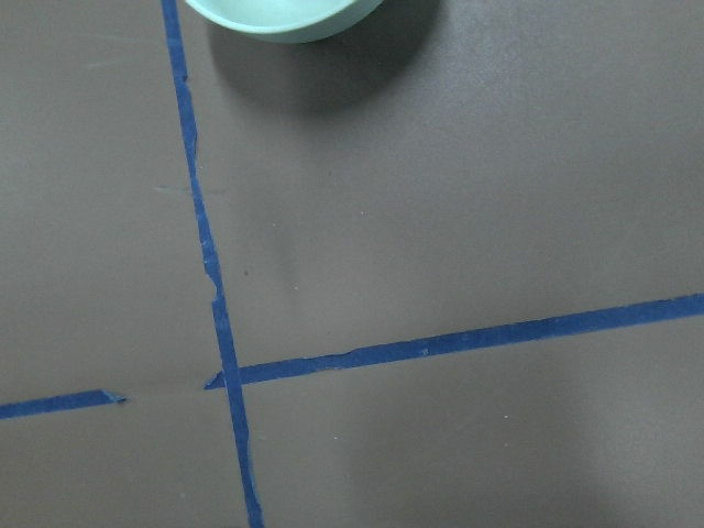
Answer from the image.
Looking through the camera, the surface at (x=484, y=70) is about 25.8 cm away.
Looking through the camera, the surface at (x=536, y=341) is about 25.4 cm away.
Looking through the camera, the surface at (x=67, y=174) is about 32.2 cm away.
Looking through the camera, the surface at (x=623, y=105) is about 24.3 cm away.
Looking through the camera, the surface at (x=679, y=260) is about 23.8 cm away.
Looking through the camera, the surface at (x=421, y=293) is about 26.8 cm away.
